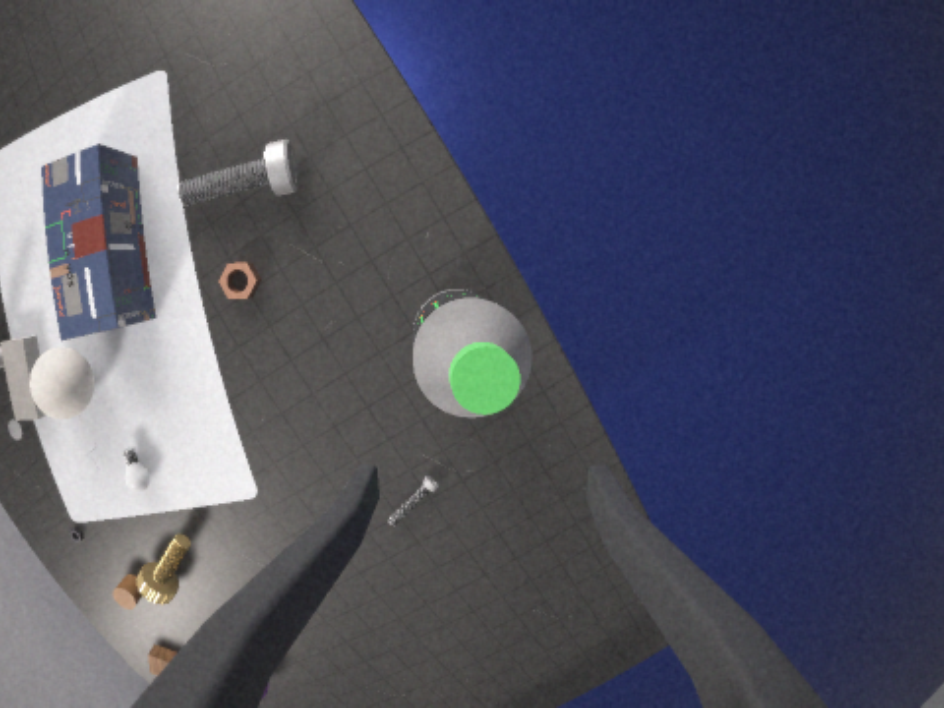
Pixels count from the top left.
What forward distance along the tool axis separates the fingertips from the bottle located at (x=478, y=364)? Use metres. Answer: Still 0.08 m.
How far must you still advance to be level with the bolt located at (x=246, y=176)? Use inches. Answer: Approx. 8 in.
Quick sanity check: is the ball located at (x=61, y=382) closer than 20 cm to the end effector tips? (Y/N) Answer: N
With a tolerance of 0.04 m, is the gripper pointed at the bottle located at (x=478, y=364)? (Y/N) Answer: Y
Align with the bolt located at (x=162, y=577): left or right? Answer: Confirmed: left.
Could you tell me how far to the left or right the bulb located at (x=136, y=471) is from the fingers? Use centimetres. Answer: 28 cm to the left, more or less.
